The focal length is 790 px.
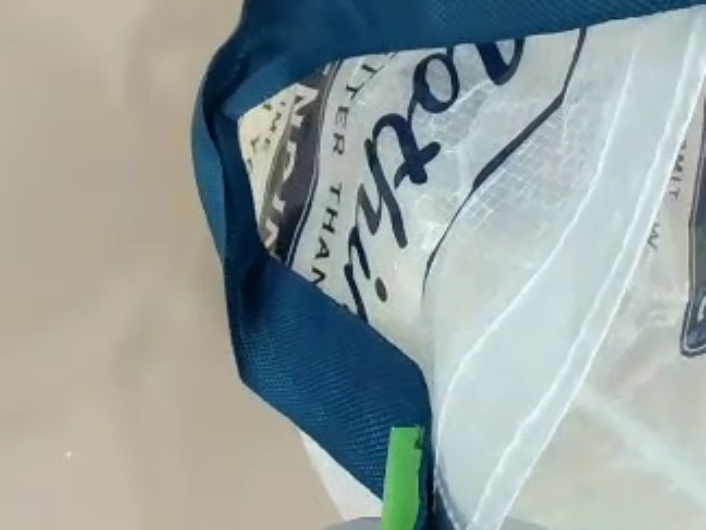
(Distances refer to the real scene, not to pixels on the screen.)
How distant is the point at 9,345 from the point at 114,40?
14.8cm

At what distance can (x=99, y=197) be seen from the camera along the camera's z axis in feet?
1.148

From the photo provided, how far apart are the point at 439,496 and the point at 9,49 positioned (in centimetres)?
29.4

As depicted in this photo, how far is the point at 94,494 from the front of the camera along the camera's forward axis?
1.246 ft

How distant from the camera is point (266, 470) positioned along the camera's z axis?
41.0 cm

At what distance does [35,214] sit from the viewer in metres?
0.341

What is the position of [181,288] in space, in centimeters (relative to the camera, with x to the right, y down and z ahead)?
(-8.2, 1.2, 37.3)

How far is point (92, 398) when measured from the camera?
0.369 meters

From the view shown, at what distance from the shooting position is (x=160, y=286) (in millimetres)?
369

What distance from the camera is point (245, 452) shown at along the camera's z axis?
40.3 cm

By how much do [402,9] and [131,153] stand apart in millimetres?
236

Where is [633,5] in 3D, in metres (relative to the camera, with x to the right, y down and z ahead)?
(0.040, -0.038, 0.105)

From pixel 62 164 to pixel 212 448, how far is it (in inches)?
6.30

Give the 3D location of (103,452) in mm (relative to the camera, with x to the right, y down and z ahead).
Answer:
(-126, 93, 377)

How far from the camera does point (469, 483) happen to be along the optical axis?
0.111 metres

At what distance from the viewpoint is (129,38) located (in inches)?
13.28

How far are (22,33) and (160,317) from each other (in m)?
0.146

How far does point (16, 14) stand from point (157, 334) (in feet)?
0.535
